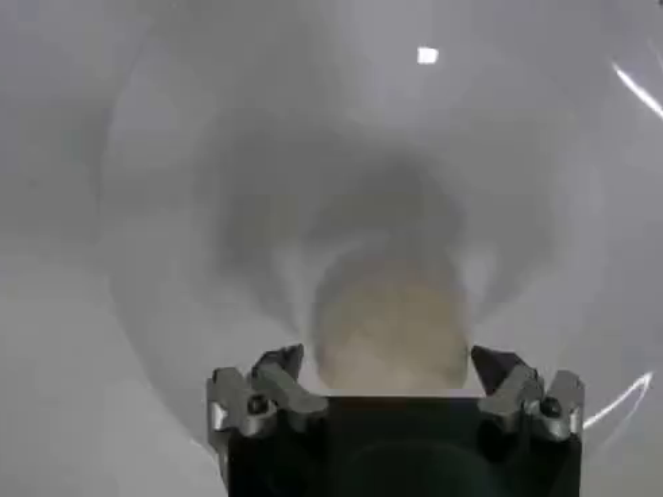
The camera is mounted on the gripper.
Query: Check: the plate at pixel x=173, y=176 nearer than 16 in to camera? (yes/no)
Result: yes
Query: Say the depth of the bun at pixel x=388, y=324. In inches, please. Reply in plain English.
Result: The distance between the camera and the bun at pixel x=388, y=324 comes out to 9.8 in.
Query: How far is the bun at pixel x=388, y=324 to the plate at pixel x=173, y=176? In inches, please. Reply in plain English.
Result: The vector from the bun at pixel x=388, y=324 to the plate at pixel x=173, y=176 has a length of 5.4 in.
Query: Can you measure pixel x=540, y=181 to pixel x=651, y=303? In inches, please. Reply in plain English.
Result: From pixel x=540, y=181 to pixel x=651, y=303 it is 4.1 in.
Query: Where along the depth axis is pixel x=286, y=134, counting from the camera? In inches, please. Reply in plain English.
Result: From the viewpoint of this photo, pixel x=286, y=134 is 9.8 in away.
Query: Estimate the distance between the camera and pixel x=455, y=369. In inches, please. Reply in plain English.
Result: Along the camera's viewing axis, pixel x=455, y=369 is 9.8 in out.
